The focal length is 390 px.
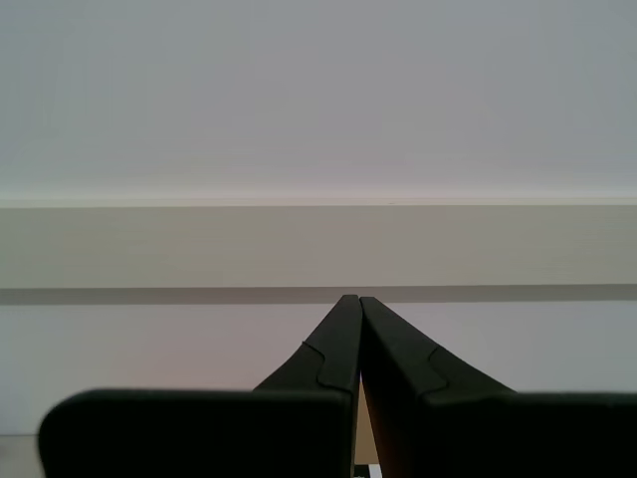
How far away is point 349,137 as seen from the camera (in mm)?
446

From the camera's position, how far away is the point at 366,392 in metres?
0.091

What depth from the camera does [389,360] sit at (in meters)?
0.071

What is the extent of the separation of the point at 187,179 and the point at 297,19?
217 mm

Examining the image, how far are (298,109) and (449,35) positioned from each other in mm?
181

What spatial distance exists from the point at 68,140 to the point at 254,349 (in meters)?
0.326

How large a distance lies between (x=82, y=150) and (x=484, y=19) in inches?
18.72

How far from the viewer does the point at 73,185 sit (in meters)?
0.462

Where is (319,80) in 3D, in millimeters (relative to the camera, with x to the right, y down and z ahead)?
(-5, -178, 426)

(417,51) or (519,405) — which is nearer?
(519,405)

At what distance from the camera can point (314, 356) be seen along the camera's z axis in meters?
0.069

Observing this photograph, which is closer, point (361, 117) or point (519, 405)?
point (519, 405)

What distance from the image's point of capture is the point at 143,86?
430 millimetres

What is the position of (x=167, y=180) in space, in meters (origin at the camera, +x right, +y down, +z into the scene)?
(-0.187, -0.072, 0.460)

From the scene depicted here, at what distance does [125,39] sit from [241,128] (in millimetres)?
153

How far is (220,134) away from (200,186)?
0.218 feet

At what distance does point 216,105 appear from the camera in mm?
435

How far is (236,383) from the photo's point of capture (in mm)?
446

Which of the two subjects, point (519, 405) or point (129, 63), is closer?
point (519, 405)

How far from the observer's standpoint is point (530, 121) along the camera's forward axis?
0.438 meters

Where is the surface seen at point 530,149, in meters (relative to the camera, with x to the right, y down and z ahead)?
(0.241, -0.106, 0.448)
